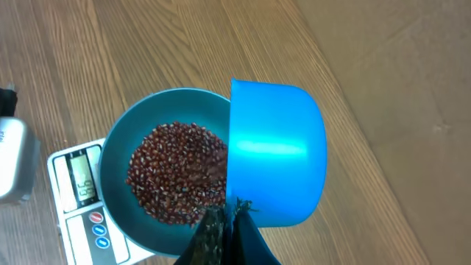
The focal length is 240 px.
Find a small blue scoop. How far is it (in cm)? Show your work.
Location: (277, 164)
Edge pixels: (228, 152), (326, 156)
Span in pixels = sqrt((326 - 228)^2 + (156 - 152)^2) = 98 px
True span: about 4.2 cm
Distance from the camera = focal length * true span / span in pixels = 240 * 4.2 / 98 = 10.3 cm
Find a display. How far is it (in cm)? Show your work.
Location: (79, 162)
Edge pixels: (78, 157), (87, 198)
Span in pixels = sqrt((87 - 78)^2 + (198 - 157)^2) = 42 px
True span: about 5.1 cm
Distance from the camera = focal length * true span / span in pixels = 240 * 5.1 / 42 = 29.1 cm
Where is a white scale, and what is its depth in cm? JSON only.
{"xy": [97, 245], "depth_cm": 26.5}
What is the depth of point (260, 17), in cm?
45.5
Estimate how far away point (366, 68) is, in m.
0.402
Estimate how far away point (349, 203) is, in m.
0.388
